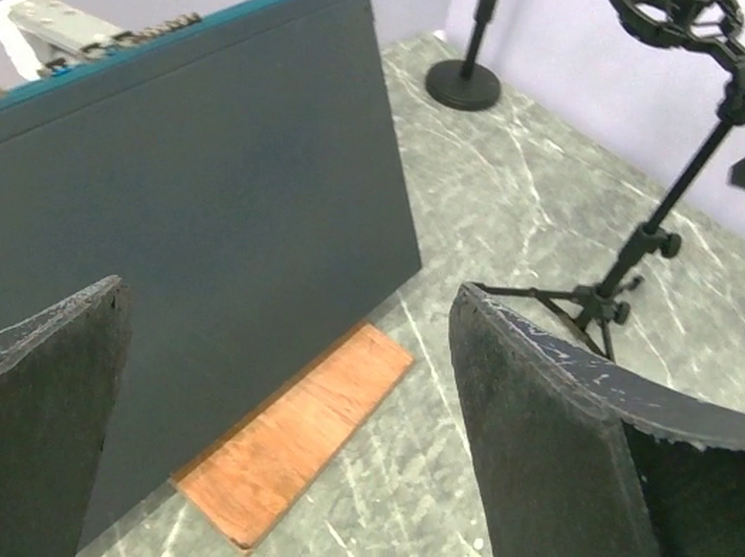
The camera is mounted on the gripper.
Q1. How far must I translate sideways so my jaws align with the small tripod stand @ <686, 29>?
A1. 25.3 cm right

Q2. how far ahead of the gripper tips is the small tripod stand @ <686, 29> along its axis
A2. 27.9 cm

